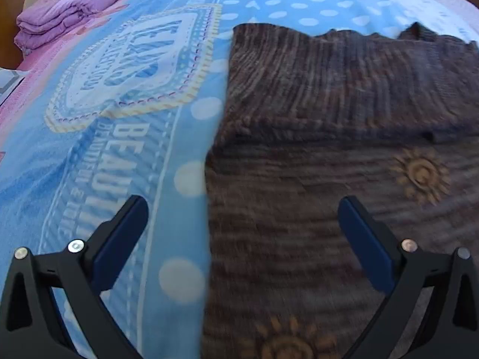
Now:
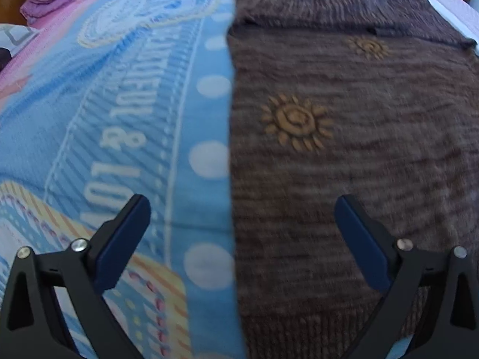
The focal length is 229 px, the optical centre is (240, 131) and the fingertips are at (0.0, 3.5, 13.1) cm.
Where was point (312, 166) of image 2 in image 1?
out of view
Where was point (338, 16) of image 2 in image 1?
[381, 106]
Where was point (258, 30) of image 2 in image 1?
[257, 148]
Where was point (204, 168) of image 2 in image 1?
out of view
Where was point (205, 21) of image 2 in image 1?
[181, 117]
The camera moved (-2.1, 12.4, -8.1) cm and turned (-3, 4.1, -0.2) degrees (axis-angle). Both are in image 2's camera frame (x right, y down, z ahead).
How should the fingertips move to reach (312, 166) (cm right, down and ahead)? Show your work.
Match in image 1: out of view, so can't triangulate
Depth by eye ≈ 14.2 cm
Right of the camera ≈ 4.7 cm
Down from the camera ≈ 2.3 cm
From the fingertips = (right, down, depth) - fingertips = (4.7, 2.3, 14.2) - (0.0, 3.5, 13.1) = (4.7, -1.2, 1.1) cm
Would closing now pinch that exact spot? maybe
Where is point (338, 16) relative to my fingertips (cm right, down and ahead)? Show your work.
Match in image 1: (381, 106)
Lens distortion: too large to triangulate
Depth by eye ≈ 25.2 cm
Right of the camera ≈ 12.8 cm
Down from the camera ≈ -15.2 cm
From the fingertips = (right, down, depth) - fingertips = (12.8, -15.2, 25.2) - (0.0, 3.5, 13.1) = (12.8, -18.7, 12.1) cm
Would closing now pinch that exact spot? no
